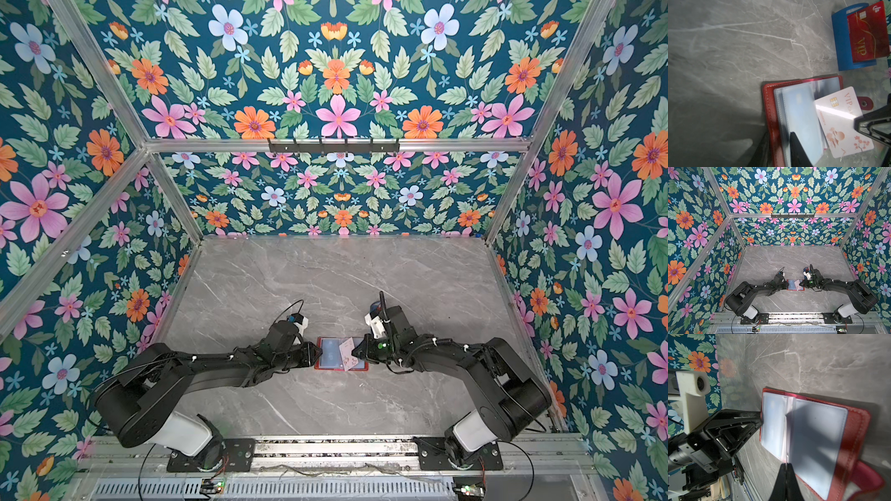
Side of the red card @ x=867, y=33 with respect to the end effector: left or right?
right

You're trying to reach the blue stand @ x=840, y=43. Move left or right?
right

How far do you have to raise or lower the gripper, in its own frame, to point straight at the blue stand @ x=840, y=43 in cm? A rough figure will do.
up: 7

